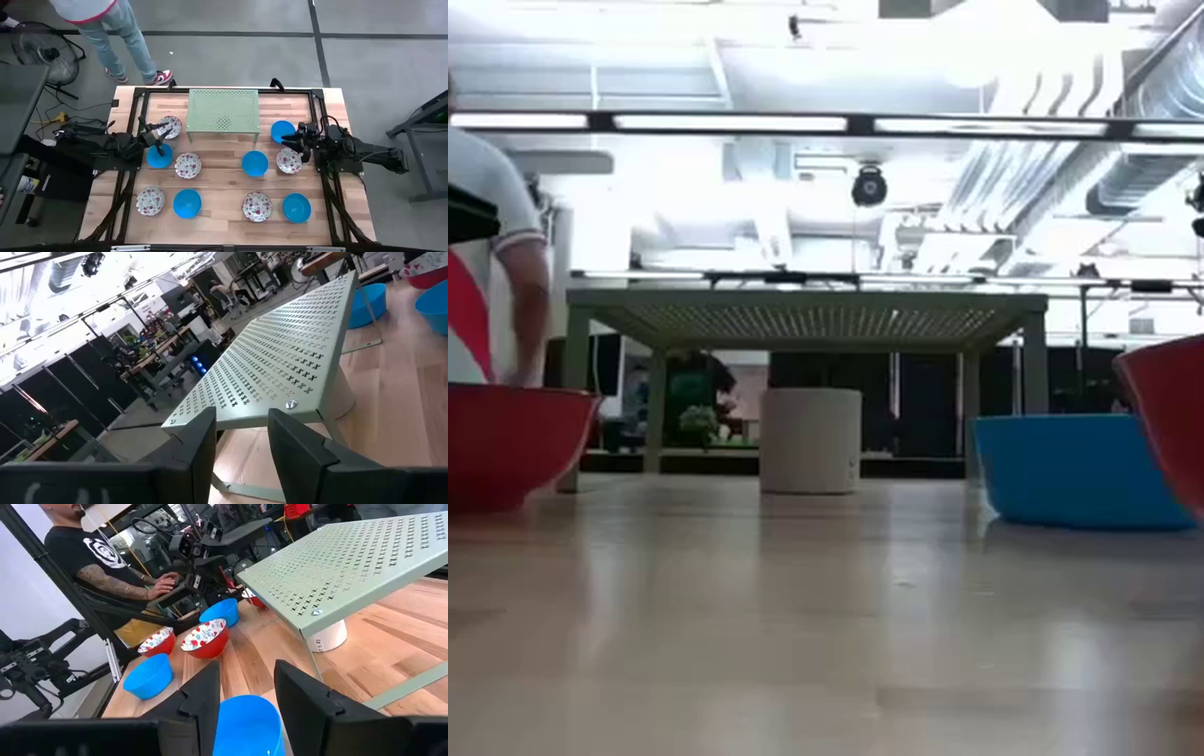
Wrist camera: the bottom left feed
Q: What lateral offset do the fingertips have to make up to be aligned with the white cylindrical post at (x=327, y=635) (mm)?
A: right: 140
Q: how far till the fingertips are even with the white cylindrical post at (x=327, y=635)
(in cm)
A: 22.3
